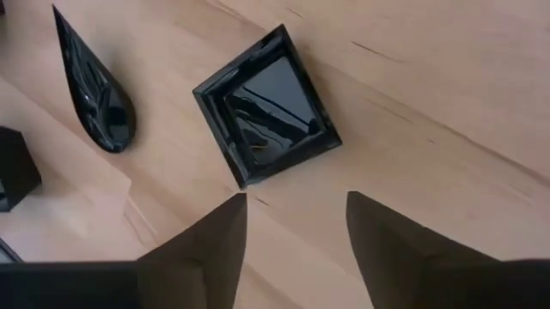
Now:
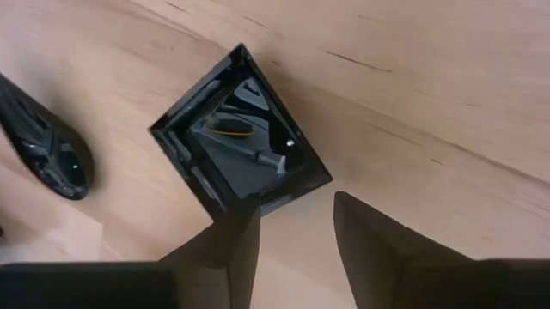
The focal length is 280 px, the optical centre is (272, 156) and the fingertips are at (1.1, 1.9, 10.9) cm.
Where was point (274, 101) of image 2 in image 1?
[302, 78]
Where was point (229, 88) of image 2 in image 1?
[265, 63]
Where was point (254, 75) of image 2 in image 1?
[288, 53]
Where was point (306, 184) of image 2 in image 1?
[319, 147]
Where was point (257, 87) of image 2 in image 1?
[289, 64]
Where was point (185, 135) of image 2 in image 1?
[221, 100]
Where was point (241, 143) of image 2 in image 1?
[269, 110]
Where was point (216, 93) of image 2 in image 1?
[254, 67]
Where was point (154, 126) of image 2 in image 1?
[196, 89]
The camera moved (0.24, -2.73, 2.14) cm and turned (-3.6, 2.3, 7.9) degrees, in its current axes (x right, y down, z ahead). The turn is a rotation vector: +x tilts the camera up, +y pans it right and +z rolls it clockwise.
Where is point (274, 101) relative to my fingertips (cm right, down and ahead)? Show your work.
In image 1: (302, 78)
Lens distortion: small
Without the rotation = (302, 78) rotated by (3.6, -2.3, -7.9) degrees = (279, 56)
Disparity in y = 56 - 101 = -45 px
Pixels from centre = 56 - 156 = -100 px
Depth = (focal length * move down - pixels from centre * move ahead) / disparity = (280 * (-2.73) - (-100) * 2.14) / (-45) = (-764.4 - (-214)) / (-45) = -550.4 / (-45) = 12.2 cm
Right of the camera = (x - centre x) * depth / focal length = (274 - 272) * 12.2 / 280 = 0.1 cm
Down from the camera = (y - centre y) * depth / focal length = (101 - 156) * 12.2 / 280 = -2.4 cm
From the fingertips = (right, down, depth) - fingertips = (0.1, -2.4, 12.2) - (1.1, 1.9, 10.9) = (-1.0, -4.3, 1.3) cm
Between the fingers? no
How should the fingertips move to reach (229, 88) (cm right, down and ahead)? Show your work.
In image 1: (265, 63)
Lens distortion: small
Without the rotation = (265, 63) rotated by (3.6, -2.3, -7.9) degrees = (239, 45)
Disparity in y = 45 - 88 = -43 px
Pixels from centre = 45 - 156 = -111 px
Depth = (focal length * move down - pixels from centre * move ahead) / disparity = (280 * (-2.73) - (-111) * 2.14) / (-43) = (-764.4 - (-237.54)) / (-43) = -526.86 / (-43) = 12.3 cm
Right of the camera = (x - centre x) * depth / focal length = (229 - 272) * 12.3 / 280 = -1.9 cm
Down from the camera = (y - centre y) * depth / focal length = (88 - 156) * 12.3 / 280 = -3.0 cm
From the fingertips = (right, down, depth) - fingertips = (-1.9, -3.0, 12.3) - (1.1, 1.9, 10.9) = (-3.0, -4.9, 1.4) cm
Between the fingers? no
